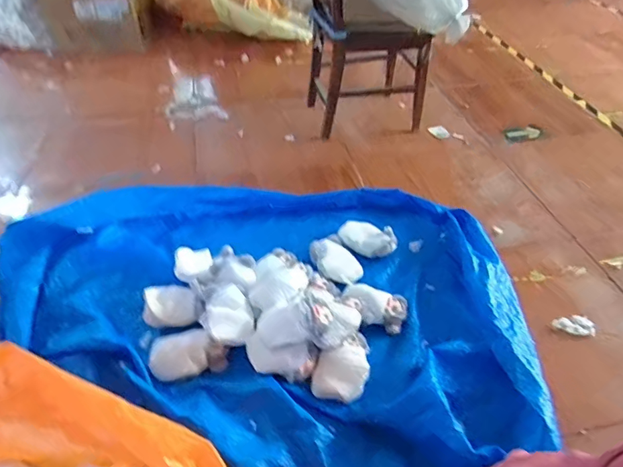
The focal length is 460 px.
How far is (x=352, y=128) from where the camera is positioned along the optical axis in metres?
1.932

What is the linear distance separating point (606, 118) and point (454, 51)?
909mm

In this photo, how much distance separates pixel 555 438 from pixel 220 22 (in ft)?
7.875

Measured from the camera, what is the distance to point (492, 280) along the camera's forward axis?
1211mm

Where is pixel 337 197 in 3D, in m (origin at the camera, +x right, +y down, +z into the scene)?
(0.088, -0.117, 1.548)

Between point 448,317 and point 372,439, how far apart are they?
39.4 centimetres

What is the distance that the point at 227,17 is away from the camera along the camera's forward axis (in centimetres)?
237.2

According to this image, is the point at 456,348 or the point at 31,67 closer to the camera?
the point at 456,348

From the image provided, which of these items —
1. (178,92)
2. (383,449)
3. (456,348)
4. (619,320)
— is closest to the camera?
(383,449)

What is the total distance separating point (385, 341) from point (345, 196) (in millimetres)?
555

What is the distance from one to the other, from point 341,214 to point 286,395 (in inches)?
27.63

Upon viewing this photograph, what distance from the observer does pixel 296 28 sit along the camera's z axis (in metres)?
2.472

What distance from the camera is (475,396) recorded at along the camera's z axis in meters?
1.005

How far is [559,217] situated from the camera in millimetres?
1559

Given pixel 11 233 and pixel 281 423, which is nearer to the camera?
pixel 281 423

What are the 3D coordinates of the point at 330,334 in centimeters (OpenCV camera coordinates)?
(4.7, 24.0, 108.9)

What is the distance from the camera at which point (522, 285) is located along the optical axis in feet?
4.342

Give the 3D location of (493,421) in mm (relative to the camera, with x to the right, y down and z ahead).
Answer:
(400, 414, 969)

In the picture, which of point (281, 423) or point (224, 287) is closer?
point (281, 423)

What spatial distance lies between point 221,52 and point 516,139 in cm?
153.9

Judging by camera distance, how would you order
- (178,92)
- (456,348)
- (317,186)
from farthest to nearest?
1. (178,92)
2. (317,186)
3. (456,348)

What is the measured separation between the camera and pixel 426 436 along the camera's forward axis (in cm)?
90.0

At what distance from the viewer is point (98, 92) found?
2376 millimetres
